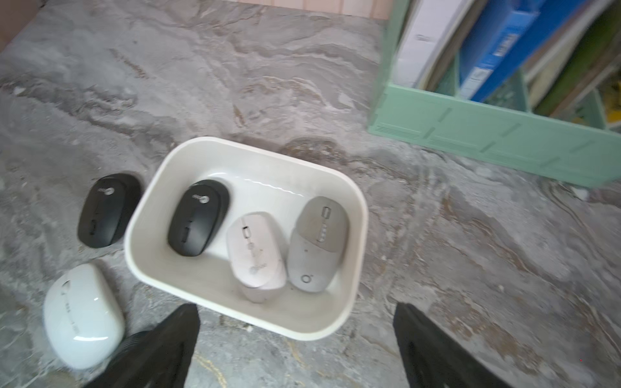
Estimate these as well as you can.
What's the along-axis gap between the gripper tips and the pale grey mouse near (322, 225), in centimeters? ~16 centimeters.
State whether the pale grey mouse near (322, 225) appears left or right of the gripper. Right.
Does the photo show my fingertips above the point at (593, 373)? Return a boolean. True.
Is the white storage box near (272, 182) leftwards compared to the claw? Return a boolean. True
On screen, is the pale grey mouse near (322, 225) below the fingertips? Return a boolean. False.
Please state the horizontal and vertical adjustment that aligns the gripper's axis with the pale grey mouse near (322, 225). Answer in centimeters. 3 centimeters right and 7 centimeters down.
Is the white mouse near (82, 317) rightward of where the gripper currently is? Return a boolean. False
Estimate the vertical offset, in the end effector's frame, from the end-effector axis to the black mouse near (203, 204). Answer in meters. 0.05 meters down.
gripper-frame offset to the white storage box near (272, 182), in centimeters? 4 centimeters left, 4 centimeters down and 23 centimeters forward.
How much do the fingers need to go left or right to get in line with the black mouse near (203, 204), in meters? 0.12 meters left.
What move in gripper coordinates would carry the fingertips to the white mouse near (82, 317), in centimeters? 24 centimeters left, 14 centimeters down and 10 centimeters forward.
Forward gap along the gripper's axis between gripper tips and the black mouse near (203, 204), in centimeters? ~18 centimeters.
